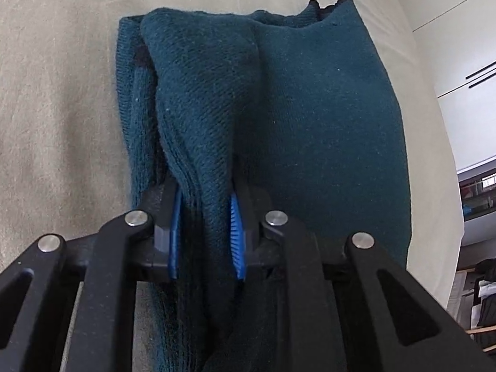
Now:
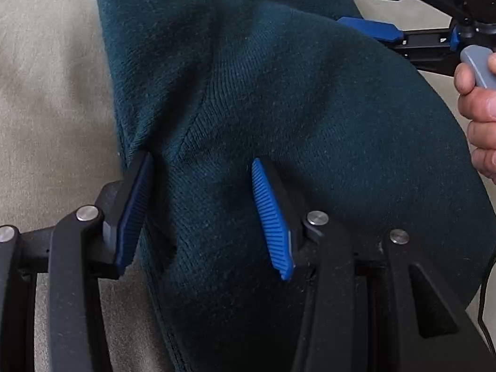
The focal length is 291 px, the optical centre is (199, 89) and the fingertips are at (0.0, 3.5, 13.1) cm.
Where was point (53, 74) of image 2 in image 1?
[42, 127]
